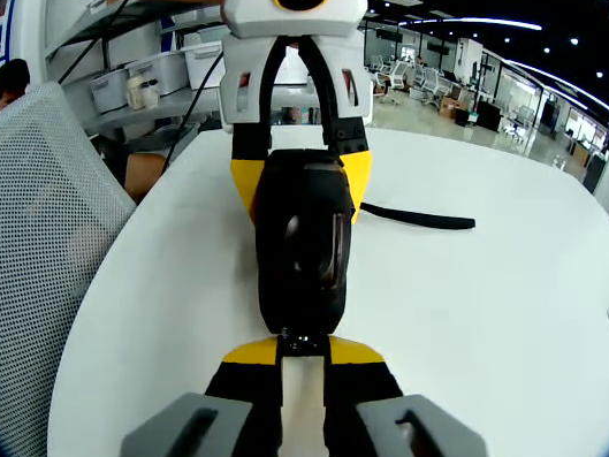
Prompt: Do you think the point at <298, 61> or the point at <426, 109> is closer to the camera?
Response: The point at <298, 61>.

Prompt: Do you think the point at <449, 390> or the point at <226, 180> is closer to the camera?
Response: The point at <449, 390>.

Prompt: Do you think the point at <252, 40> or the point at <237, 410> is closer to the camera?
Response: The point at <237, 410>.

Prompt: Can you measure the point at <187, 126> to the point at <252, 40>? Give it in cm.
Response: 149 centimeters.

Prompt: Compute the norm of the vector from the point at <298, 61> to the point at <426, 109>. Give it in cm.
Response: 384 centimeters.

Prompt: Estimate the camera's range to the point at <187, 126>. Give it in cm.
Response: 132 centimeters.

